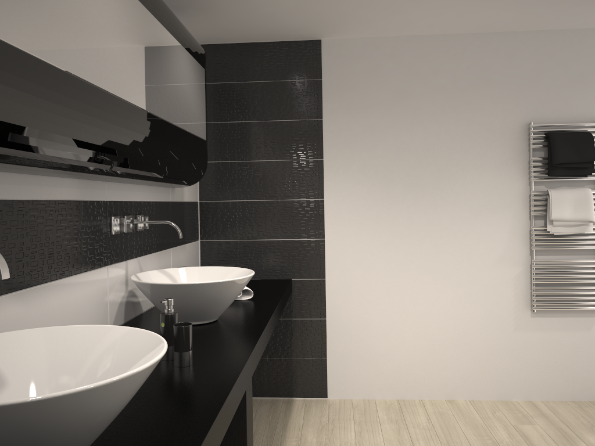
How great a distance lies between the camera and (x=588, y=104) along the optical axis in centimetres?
349

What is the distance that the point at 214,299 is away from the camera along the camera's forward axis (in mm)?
2200

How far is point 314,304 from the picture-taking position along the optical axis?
11.9ft

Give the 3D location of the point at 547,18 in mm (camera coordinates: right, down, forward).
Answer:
(1596, -1195, 3286)

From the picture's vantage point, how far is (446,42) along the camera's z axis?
11.6ft

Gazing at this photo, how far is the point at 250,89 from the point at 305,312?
5.32 ft

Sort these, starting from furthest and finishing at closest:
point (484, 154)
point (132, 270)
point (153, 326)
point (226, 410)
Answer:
1. point (484, 154)
2. point (132, 270)
3. point (153, 326)
4. point (226, 410)

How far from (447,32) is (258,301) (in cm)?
222

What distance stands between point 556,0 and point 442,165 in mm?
1189

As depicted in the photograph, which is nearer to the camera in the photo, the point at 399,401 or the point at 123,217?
the point at 123,217

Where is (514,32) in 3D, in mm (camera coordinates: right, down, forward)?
(1482, -1188, 3518)

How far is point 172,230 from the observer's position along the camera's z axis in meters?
3.07

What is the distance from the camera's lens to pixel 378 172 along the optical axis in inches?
141

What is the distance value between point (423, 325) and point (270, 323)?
5.18ft

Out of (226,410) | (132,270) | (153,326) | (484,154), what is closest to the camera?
(226,410)

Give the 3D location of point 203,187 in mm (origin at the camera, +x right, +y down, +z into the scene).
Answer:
(-669, -130, 3669)

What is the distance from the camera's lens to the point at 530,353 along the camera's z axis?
11.6ft

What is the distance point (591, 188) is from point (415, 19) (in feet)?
5.41

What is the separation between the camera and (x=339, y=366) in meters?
3.61

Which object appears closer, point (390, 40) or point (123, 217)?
point (123, 217)

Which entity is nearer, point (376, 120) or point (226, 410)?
point (226, 410)

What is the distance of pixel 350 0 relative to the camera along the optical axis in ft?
9.61

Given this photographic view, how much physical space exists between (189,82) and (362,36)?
1535 mm
